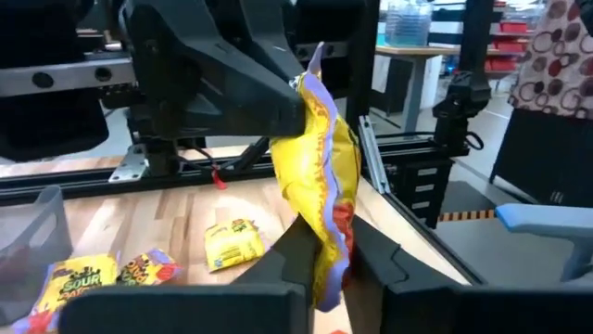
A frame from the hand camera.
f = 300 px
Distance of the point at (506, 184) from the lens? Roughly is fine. From where the picture was taken, the point at (506, 184) is about 223 cm away.
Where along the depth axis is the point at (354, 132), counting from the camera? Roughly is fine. The point at (354, 132) sits 57 cm from the camera.
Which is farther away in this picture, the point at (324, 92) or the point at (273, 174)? Between the point at (273, 174) and the point at (324, 92), the one that lies farther from the camera is the point at (273, 174).
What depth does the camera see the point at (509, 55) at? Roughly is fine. In camera coordinates, the point at (509, 55) has a depth of 294 cm.
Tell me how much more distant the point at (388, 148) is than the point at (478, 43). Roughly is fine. With the point at (478, 43) set to zero depth, the point at (388, 148) sits at 14 cm.
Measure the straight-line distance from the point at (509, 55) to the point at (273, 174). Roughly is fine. The segment joining the point at (509, 55) and the point at (273, 174) has a length of 339 cm.
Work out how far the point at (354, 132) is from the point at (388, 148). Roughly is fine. A string stretched from the point at (354, 132) to the point at (388, 148) would measure 13 cm.
